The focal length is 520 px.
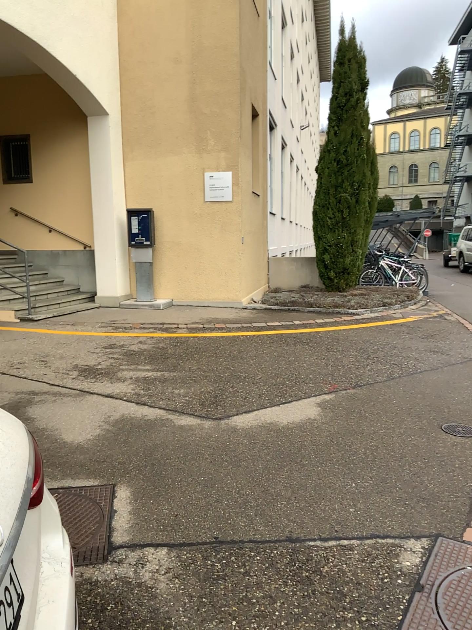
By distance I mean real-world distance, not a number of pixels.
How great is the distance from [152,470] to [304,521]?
104 cm

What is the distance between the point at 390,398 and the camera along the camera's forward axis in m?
4.71

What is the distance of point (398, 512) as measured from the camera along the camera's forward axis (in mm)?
2850

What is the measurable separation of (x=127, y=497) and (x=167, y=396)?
1.90m

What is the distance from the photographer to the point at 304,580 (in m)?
2.29

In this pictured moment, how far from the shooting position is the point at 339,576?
2.32m

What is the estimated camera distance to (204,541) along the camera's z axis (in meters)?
2.57

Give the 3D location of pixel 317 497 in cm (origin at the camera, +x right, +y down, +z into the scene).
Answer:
(47, 108, 298)

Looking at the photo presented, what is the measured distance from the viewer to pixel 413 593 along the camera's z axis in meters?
2.23

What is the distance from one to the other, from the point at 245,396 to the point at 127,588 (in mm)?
2759

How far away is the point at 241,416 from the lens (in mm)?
4336

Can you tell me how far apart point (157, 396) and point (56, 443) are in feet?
4.34

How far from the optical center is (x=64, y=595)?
159 centimetres

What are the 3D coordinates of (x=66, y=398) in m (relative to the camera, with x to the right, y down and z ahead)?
(-1.52, 0.82, 4.72)

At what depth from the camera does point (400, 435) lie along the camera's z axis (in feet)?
12.7

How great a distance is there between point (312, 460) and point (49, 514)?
2077mm

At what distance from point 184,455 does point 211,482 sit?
415 mm

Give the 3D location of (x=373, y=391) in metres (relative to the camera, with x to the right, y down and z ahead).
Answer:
(1.31, 0.78, 4.94)
